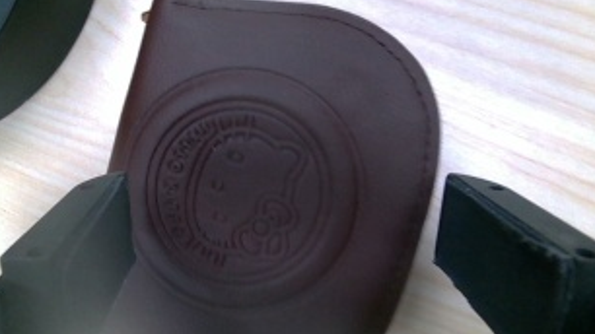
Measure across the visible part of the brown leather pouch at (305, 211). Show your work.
Real size ≈ 8.3 cm
Opposite edges: (112, 163), (417, 239)
Size in pixels = √((417 - 112)² + (239 - 163)²) = 314 px
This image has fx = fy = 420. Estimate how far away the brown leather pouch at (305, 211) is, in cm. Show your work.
Distance = focal length × real size / size in pixels = 420 × 8.3 / 314 = 11.1 cm
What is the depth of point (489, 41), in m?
0.12
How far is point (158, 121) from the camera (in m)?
0.11
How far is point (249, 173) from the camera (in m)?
0.11
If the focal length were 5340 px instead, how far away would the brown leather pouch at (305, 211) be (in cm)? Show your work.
Distance = focal length × real size / size in pixels = 5340 × 8.3 / 314 = 141.2 cm
